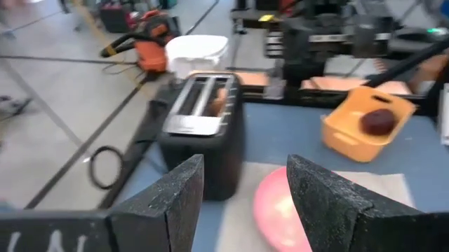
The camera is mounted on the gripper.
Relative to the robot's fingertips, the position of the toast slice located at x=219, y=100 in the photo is higher.
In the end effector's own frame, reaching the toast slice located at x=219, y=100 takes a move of 25mm left, 42mm down and 327mm forward.
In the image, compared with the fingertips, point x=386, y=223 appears lower.
